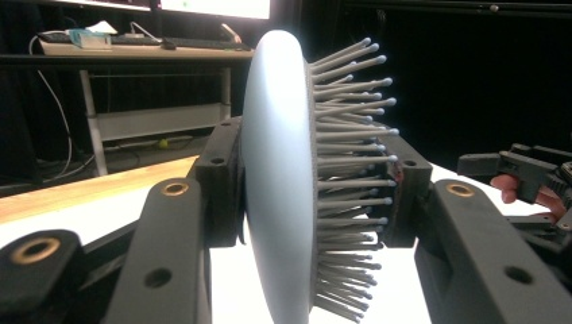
The grey bristles @ (351, 168) lie at roughly 97mm from the camera.
The spot at pixel (329, 226) lies at roughly 94mm from the camera.
The spot at pixel (304, 142) lies at roughly 78mm from the camera.
The spot at pixel (216, 27) lies at roughly 1818mm from the camera.
The spot at pixel (398, 177) lies at roughly 89mm from the camera.
The spot at pixel (379, 303) lies at roughly 286mm from the camera.
The distance between the lens and the spot at pixel (111, 126) is 1569mm.
The photo places the spot at pixel (491, 170) at a depth of 317mm.
